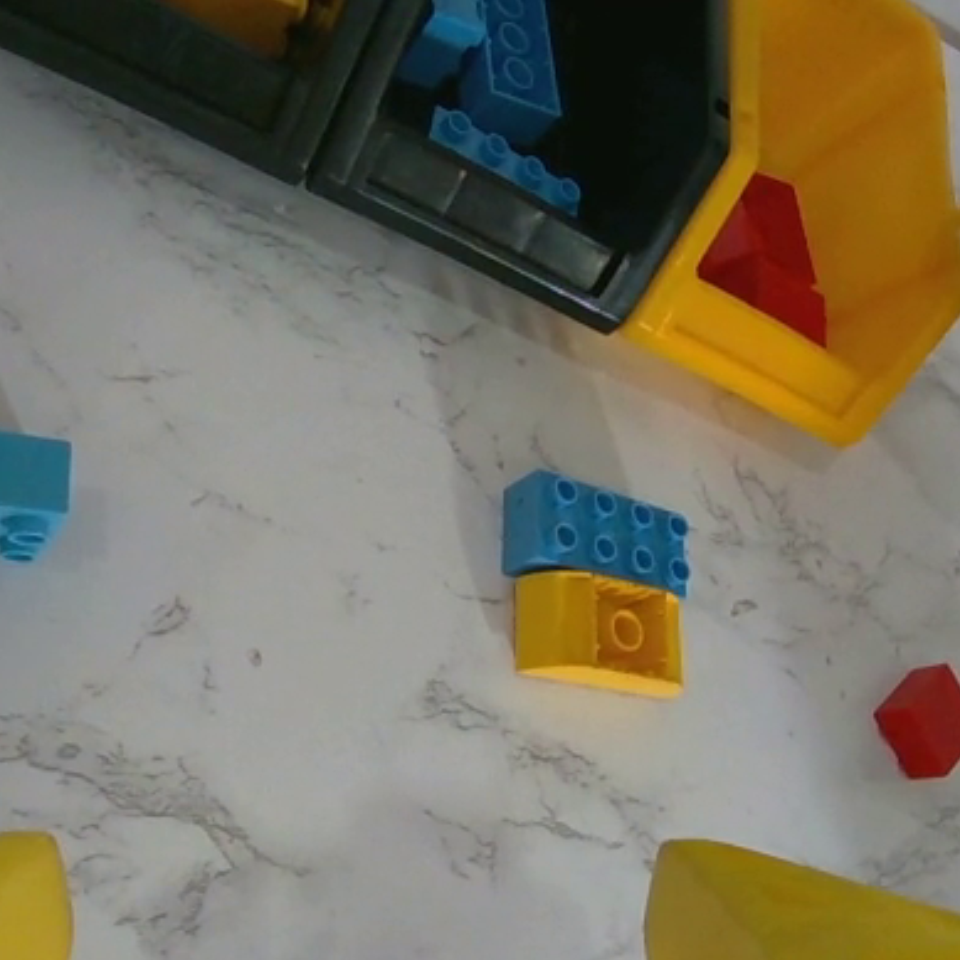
Prompt: Which is farther from the robot gripper's fingertips: the red lego located at (926, 719), or the yellow bin located at (837, 77)?
A) the yellow bin
B) the red lego
Response: A

Prompt: which way does the red lego located at (926, 719) need to move to get to the light blue brick located at (509, 90)? left or right?
A) right
B) left
Response: B

Prompt: down or up in the image to keep the gripper away from the light blue brick located at (509, 90)?
A) down
B) up
Response: A

